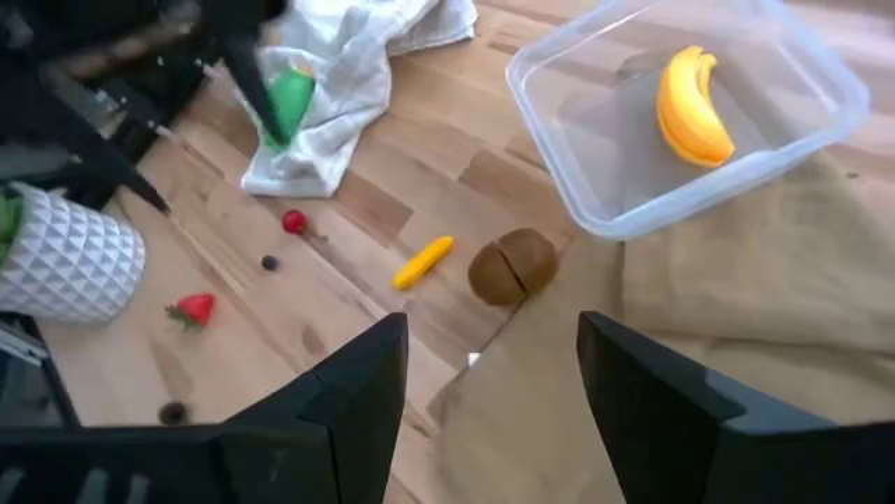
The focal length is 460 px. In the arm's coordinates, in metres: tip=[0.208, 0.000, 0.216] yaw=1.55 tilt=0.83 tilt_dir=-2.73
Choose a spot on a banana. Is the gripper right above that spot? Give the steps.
Banana: pixel (694, 133)
Going straight down, the gripper lands at: (617, 397)
Error right in the picture ≈ 0.076 m
Error up in the picture ≈ 0.172 m
Picture right, in the arm's axes = (cos(yaw), sin(yaw)) = (cos(1.55), sin(1.55)) = (0.021, 1.000)
Picture up, in the arm's axes = (-sin(yaw), cos(yaw)) = (-1.000, 0.021)
Move = error right × picture right + error up × picture up = 0.076 × (0.021, 1.000) + 0.172 × (-1.000, 0.021) = (-0.170, 0.080) m
New position = tip + move = (0.208, 0.000) + (-0.170, 0.080) = (0.038, 0.080) m
Distance to move = √((-0.170)² + 0.080²) = 0.188 m
Lined up (within 0.02 m)? 0.188 ≥ 0.02, so no
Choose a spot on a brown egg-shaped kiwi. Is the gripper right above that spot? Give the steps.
Brown egg-shaped kiwi: pixel (492, 279)
Going straight down, the gripper lands at: (617, 397)
Error right in the picture ≈ -0.069 m
Error up in the picture ≈ 0.080 m
Picture right, in the arm's axes = (cos(yaw), sin(yaw)) = (cos(1.55), sin(1.55)) = (0.021, 1.000)
Picture up, in the arm's axes = (-sin(yaw), cos(yaw)) = (-1.000, 0.021)
Move = error right × picture right + error up × picture up = -0.069 × (0.021, 1.000) + 0.080 × (-1.000, 0.021) = (-0.081, -0.067) m
New position = tip + move = (0.208, 0.000) + (-0.081, -0.067) = (0.127, -0.067) m
Distance to move = √((-0.081)² + (-0.067)²) = 0.105 m
Lined up (within 0.02 m)? 0.105 ≥ 0.02, so no
